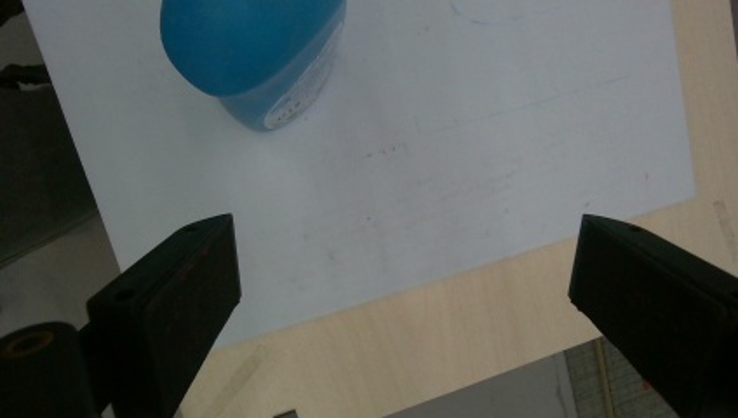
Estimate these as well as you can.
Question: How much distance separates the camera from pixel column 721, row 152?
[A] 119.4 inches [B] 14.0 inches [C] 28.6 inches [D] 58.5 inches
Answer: B

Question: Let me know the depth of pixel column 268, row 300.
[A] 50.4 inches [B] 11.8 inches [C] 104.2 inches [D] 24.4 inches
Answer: B

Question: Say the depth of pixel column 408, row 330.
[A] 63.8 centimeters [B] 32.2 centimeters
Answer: B

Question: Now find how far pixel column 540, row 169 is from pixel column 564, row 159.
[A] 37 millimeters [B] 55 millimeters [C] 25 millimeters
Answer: C

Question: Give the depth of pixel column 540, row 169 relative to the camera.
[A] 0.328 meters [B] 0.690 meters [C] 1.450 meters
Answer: A

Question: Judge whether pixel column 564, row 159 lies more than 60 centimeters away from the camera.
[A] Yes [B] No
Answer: B

